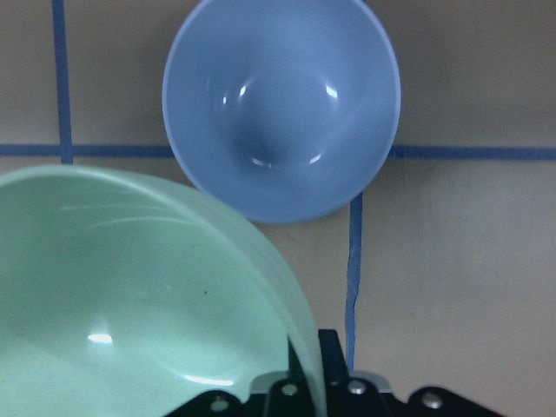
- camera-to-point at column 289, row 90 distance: 12.2 inches
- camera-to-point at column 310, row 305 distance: 13.4 inches
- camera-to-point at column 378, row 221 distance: 13.0 inches
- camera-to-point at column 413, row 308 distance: 13.4 inches
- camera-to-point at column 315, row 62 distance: 11.8 inches
